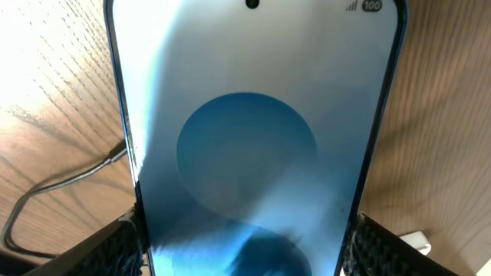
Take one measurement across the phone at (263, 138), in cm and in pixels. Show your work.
Actual size ≈ 7.7 cm
Endpoints: (126, 138), (376, 138)
Size in pixels = 376 - 126 = 250 px
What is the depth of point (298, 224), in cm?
8.8
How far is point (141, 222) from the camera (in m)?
0.090
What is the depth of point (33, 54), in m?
0.150
